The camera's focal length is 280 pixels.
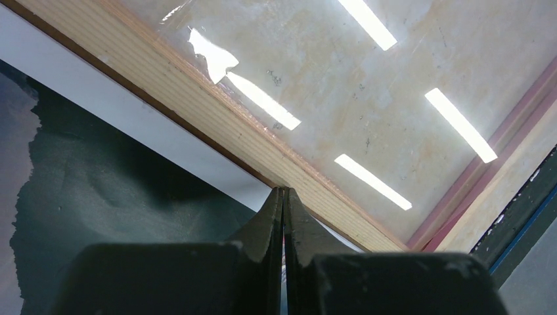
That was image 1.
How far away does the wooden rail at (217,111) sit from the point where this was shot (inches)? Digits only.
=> 4.8
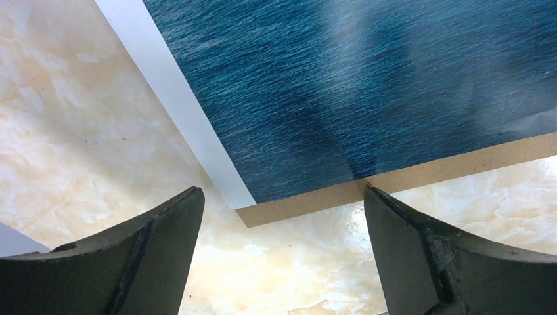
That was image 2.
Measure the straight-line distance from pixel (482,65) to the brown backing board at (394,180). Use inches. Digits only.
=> 2.5
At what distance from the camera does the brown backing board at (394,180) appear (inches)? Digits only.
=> 5.8
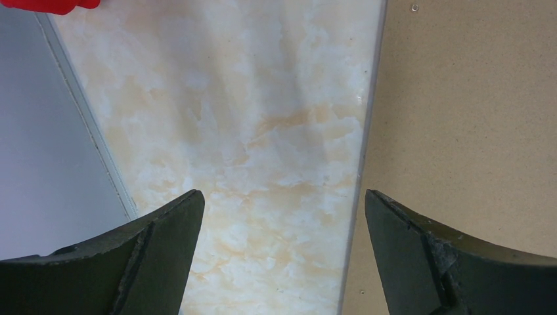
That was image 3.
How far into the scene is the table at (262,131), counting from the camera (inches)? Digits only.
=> 7.7
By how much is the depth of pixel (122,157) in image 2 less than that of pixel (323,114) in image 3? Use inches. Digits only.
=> 1.5
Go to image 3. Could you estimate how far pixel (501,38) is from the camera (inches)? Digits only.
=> 6.0
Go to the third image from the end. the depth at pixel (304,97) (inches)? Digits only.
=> 6.2
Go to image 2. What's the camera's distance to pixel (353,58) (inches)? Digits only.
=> 4.5
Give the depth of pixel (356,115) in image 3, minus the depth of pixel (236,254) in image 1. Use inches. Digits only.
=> 5.8
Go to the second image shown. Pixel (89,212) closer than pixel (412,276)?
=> no
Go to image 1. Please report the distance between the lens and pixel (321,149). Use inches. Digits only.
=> 6.9
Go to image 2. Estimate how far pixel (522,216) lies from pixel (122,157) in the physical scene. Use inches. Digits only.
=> 8.7
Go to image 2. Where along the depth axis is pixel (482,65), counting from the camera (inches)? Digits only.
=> 4.4
